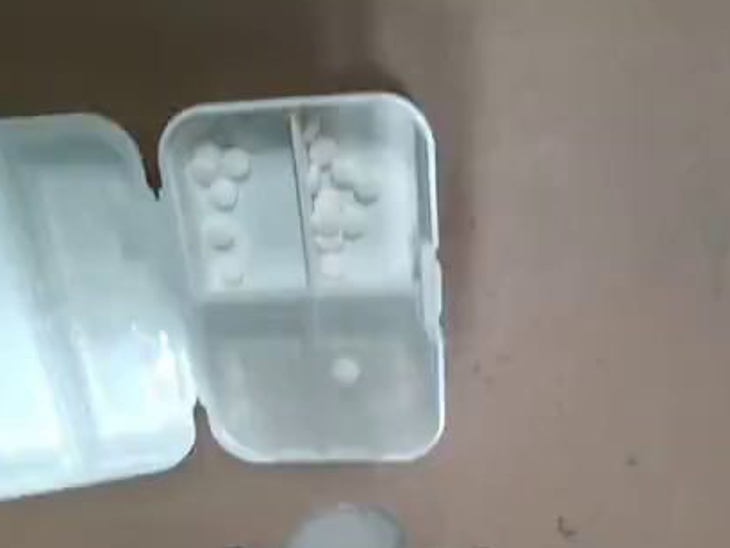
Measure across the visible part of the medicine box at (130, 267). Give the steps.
Actual span ≈ 10.6 cm
Edge pixels: (120, 126), (145, 472)
Span in the image = √((145 − 120)² + (472 − 126)²) = 347 px
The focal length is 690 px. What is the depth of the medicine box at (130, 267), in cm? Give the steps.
Distance = focal length × actual span ÷ span in the image = 690 × 10.6 ÷ 347 = 21.1 cm
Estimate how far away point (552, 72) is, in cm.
19.8
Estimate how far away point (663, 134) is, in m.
0.209
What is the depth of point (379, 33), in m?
0.190
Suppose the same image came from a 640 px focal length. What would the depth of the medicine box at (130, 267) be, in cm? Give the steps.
Distance = focal length × actual span ÷ span in the image = 640 × 10.6 ÷ 347 = 19.6 cm
